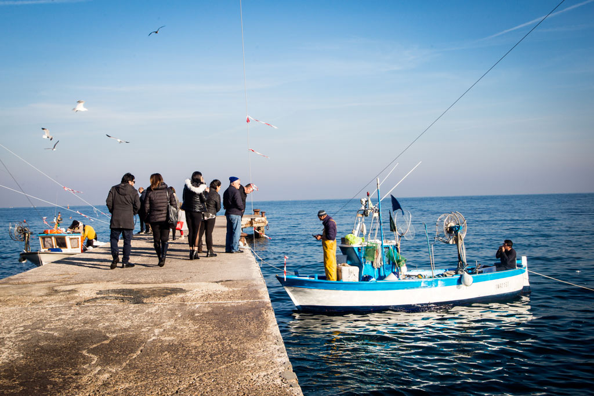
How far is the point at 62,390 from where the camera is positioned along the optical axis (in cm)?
267

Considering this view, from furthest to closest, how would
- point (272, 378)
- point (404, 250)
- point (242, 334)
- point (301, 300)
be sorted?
point (404, 250) > point (301, 300) > point (242, 334) > point (272, 378)

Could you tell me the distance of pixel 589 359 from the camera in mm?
8914

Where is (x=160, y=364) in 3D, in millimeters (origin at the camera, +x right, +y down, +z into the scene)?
(-1059, 1290, 3086)

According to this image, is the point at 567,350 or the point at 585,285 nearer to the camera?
the point at 567,350

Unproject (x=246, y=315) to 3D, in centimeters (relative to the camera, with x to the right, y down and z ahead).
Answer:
(-54, 126, 427)

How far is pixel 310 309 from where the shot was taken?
12562 mm

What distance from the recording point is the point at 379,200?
1227 centimetres

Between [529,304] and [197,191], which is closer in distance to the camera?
[197,191]

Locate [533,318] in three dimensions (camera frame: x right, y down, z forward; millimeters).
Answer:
(7211, 3663, 12148)

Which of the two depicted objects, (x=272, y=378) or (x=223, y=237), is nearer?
(x=272, y=378)

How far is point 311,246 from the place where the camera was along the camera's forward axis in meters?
31.9

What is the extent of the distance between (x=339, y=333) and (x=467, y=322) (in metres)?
3.98

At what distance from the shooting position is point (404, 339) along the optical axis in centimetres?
1038

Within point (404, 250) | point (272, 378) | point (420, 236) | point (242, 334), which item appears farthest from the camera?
point (420, 236)

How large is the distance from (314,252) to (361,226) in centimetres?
1511

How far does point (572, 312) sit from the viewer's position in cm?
1259

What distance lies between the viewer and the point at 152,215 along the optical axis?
7926mm

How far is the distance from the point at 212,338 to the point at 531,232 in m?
42.6

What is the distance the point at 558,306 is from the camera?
1337 centimetres

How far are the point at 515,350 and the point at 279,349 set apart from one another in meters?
8.67

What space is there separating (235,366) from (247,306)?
1.57 meters

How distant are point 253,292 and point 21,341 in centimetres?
255
